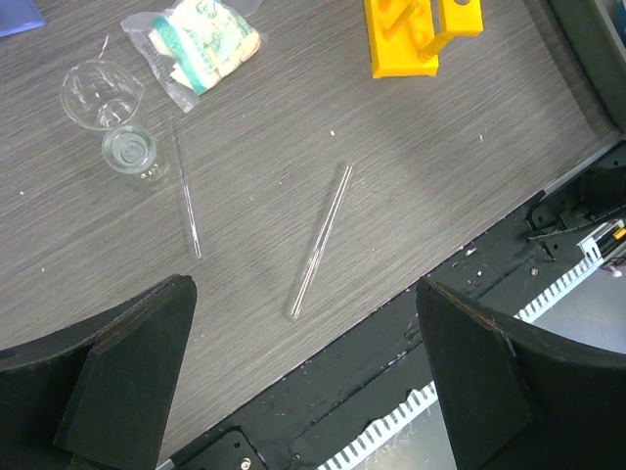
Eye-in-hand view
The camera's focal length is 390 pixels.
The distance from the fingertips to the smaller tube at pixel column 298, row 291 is 260 mm.
